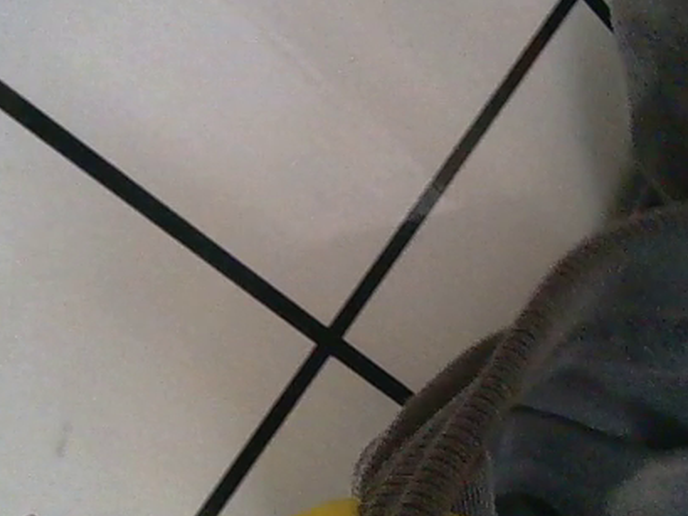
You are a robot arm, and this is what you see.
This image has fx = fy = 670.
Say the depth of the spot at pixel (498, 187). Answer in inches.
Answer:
~5.8 inches
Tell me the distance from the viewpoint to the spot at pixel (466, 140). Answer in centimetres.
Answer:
~14.5 centimetres
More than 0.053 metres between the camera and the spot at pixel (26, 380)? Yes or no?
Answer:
yes
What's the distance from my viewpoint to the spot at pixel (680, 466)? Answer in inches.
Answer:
~5.3 inches
